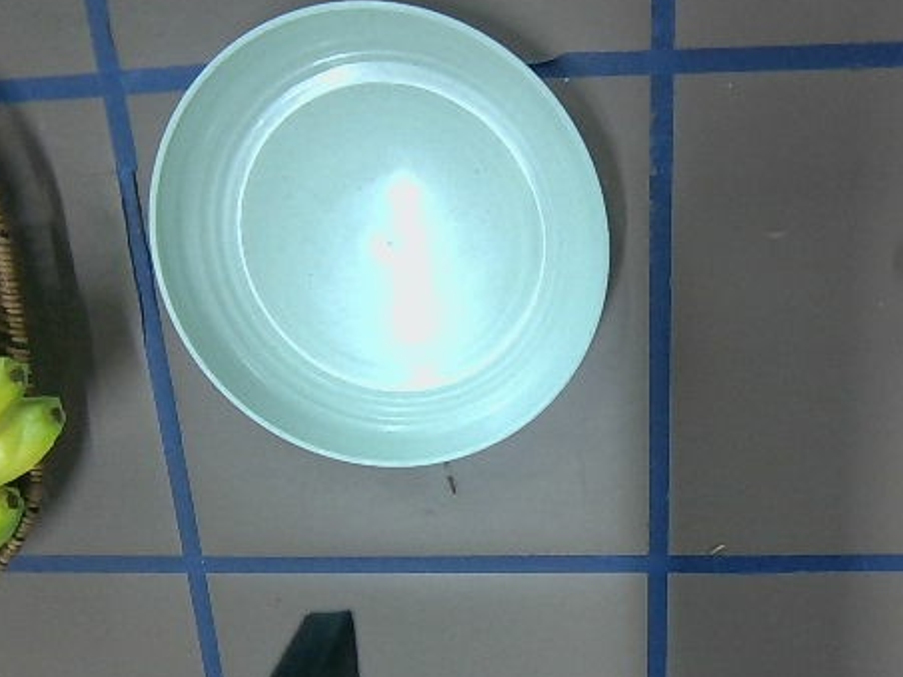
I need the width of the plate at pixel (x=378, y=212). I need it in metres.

0.193 metres

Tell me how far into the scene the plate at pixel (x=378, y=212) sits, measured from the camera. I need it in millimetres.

410 millimetres

